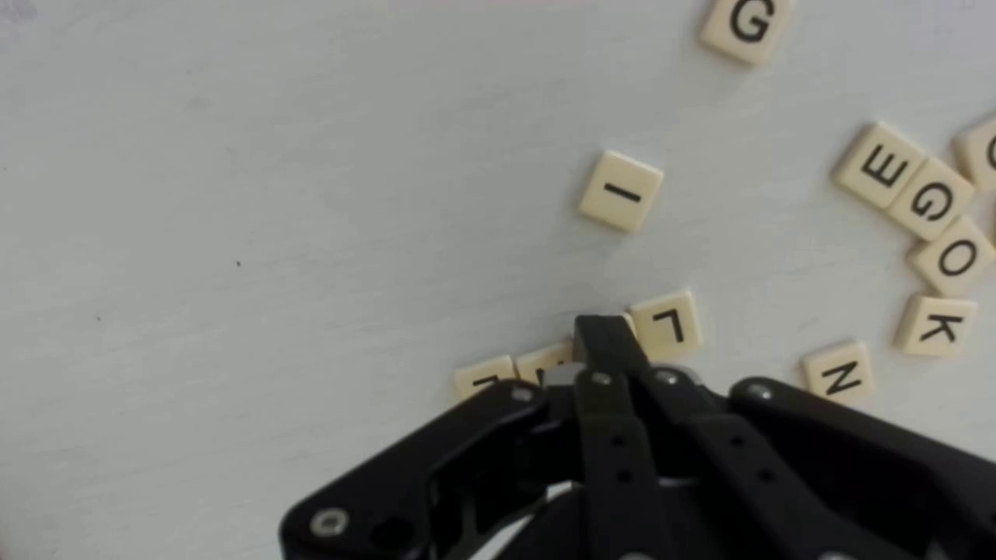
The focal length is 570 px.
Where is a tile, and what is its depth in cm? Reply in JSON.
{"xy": [624, 185], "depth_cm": 15.9}
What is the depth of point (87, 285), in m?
0.163
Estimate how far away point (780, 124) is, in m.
0.157
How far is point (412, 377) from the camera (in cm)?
17.8
